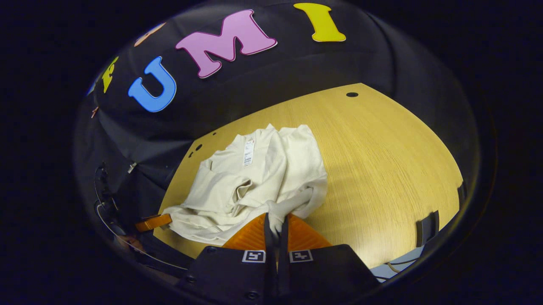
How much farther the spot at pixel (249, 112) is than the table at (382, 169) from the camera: 19 inches.
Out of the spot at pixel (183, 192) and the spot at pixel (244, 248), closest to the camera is the spot at pixel (244, 248).
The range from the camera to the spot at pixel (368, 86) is 20 inches.
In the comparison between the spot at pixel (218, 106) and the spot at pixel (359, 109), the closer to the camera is the spot at pixel (359, 109).
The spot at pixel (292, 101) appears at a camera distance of 24 inches.
